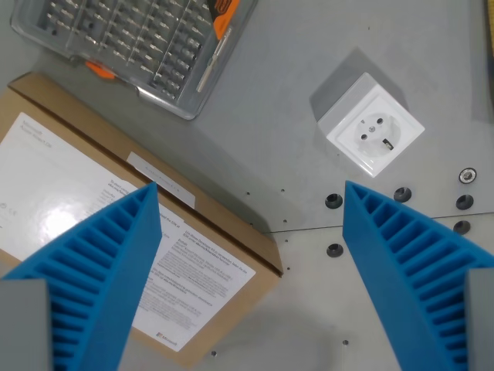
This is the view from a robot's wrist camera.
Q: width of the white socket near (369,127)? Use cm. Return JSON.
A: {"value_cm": 7.2}
